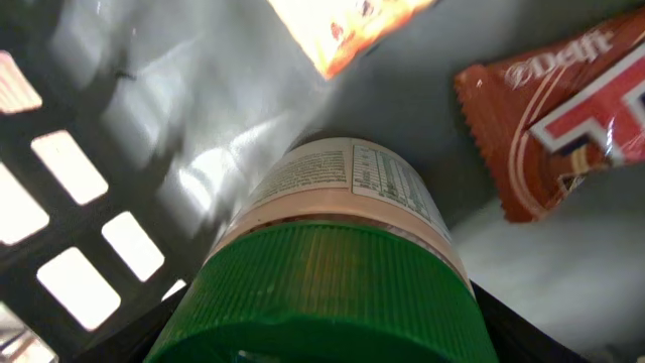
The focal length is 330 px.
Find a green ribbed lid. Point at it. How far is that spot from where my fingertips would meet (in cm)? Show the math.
Where the fingertips would meet: at (322, 297), depth ~ 9.5 cm
Green ribbed lid: at (320, 291), depth ~ 5.6 cm
Forward = object depth - fingertip depth = 5.6 - 9.5 = -3.9 cm
Right of the fingertips ~ 0.0 cm
Down from the fingertips ~ -1.5 cm
Straight-line distance = sqrt(forward**2 + right**2 + down**2) = sqrt((-3.9)**2 + 0.0**2 + (-1.5)**2) = 4.2 cm
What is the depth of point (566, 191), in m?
0.095
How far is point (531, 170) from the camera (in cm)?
9.9
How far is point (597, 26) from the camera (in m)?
0.090
